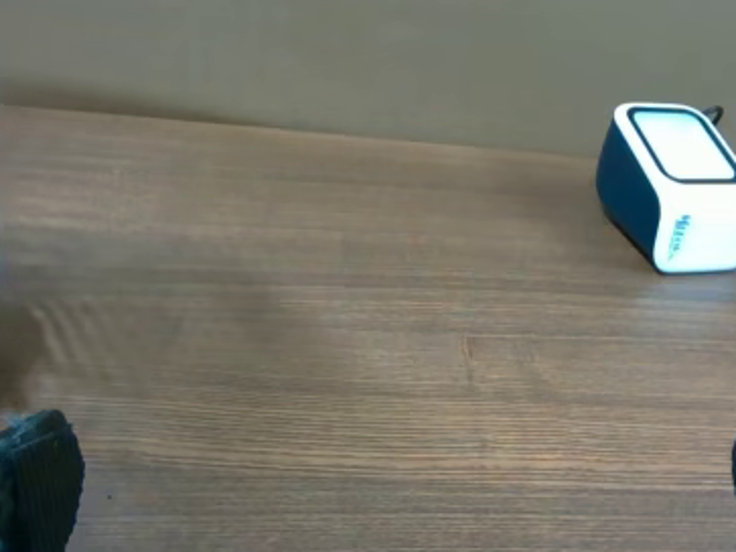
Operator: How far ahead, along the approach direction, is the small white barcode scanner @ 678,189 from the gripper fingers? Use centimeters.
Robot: about 34.7cm
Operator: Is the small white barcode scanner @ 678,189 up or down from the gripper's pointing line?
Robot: down
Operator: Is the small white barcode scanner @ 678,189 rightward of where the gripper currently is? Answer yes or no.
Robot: yes
